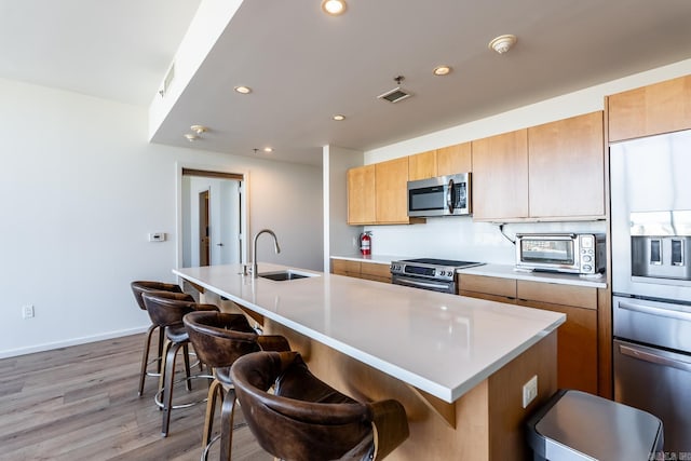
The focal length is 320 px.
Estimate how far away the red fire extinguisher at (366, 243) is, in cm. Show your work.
Opposite edges: (365, 231), (366, 256)
True span ~ 35.6 cm
Span in the image = sqrt((366 - 365)**2 + (256 - 231)**2) = 25 px
Distance from the camera = focal length * true span / span in the image = 320 * 35.6 / 25 = 455.7 cm
